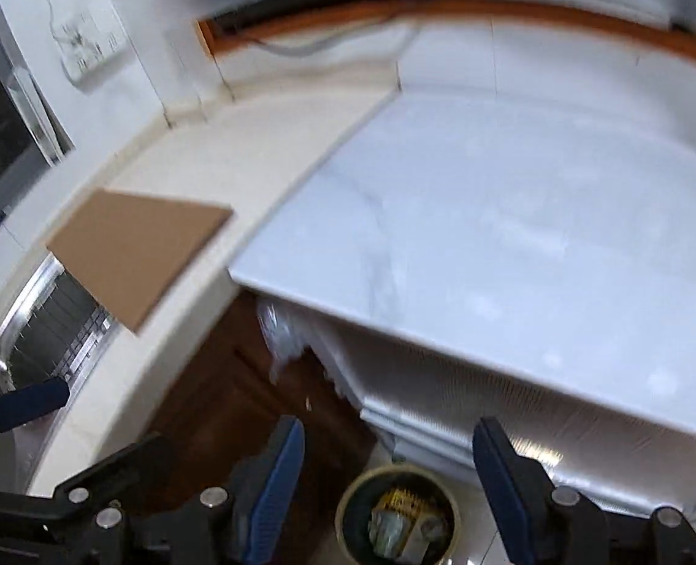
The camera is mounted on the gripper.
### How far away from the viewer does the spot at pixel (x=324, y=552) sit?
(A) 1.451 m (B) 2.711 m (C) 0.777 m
C

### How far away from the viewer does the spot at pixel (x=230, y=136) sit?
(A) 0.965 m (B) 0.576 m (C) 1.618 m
B

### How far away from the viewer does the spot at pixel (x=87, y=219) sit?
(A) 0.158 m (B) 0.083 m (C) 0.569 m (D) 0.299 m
C

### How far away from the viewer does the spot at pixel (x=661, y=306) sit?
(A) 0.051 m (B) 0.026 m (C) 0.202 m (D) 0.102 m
C

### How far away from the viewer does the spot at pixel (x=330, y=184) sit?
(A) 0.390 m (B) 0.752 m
A

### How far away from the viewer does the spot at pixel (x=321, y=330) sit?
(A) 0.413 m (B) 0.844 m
A

